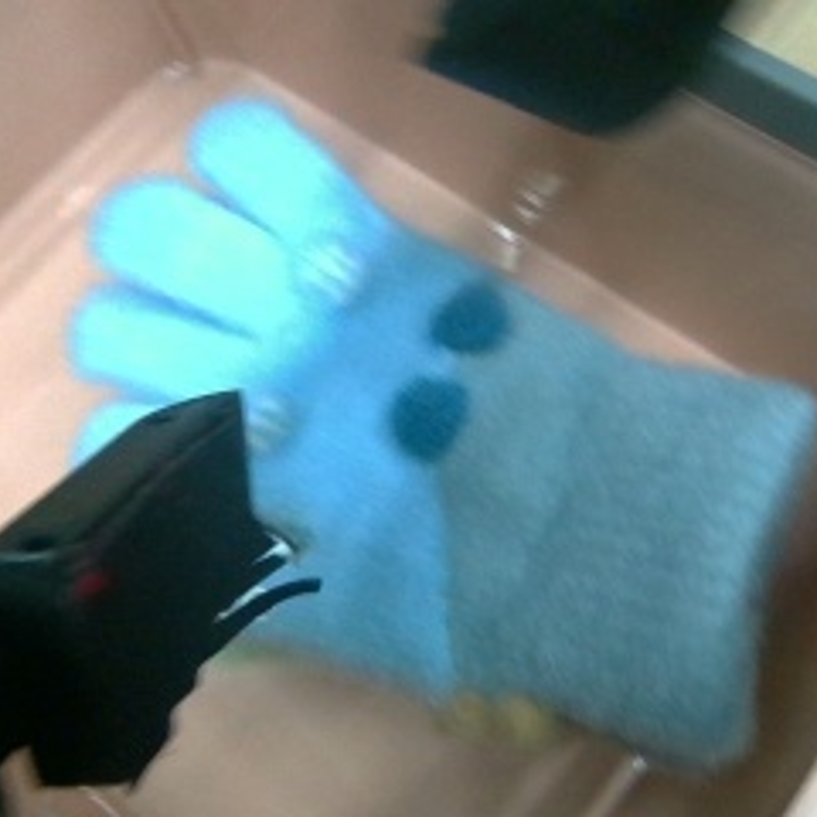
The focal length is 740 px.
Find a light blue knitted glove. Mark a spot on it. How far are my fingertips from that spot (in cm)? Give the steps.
Where the fingertips would meet: pixel (559, 458), depth: about 11.4 cm
Light blue knitted glove: pixel (529, 485), depth: about 11.7 cm
Forward = object depth - fingertip depth = 11.7 - 11.4 = 0.3 cm
Right of the fingertips: about -0.4 cm
Down from the fingertips: about 0.5 cm
Distance = sqrt(forward^2 + right^2 + down^2) = sqrt(0.3^2 + (-0.4)^2 + 0.5^2) = 0.7 cm
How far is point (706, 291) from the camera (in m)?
0.177
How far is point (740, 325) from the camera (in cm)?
17.8
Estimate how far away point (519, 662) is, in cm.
11.1
